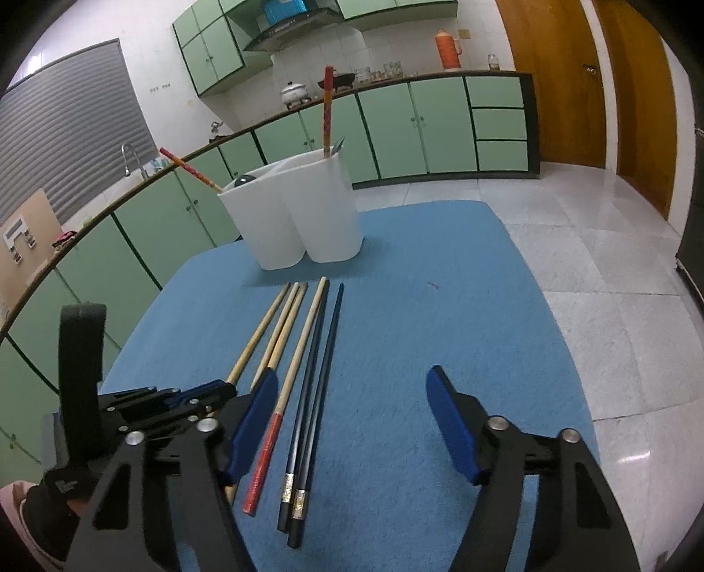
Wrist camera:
The spot at (x=271, y=262): more than 5.5 inches from the lens or not?

yes

Okay, the spot at (x=545, y=127) versus the spot at (x=384, y=432): which one's closer to the camera?

spot at (x=384, y=432)

distance the spot at (x=525, y=150) and the spot at (x=341, y=410)
[inches]

78.5

